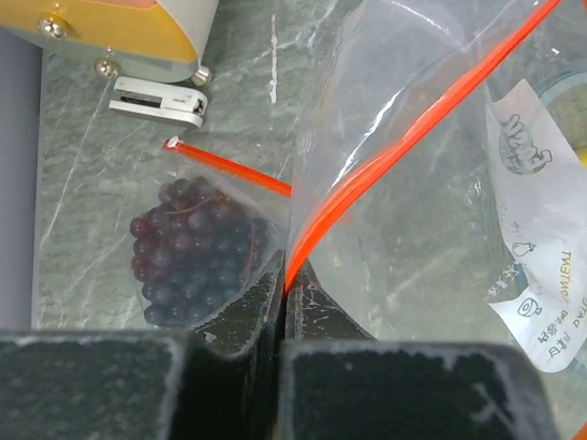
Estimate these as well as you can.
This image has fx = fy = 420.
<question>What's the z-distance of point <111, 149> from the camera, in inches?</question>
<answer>19.2 in</answer>
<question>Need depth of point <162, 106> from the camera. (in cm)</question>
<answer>45.5 cm</answer>
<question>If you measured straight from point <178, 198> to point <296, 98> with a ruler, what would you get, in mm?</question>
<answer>168 mm</answer>
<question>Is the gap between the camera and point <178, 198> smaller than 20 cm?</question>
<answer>nope</answer>
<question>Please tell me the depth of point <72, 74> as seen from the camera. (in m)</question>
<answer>0.505 m</answer>
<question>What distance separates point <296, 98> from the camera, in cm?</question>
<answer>45.9 cm</answer>
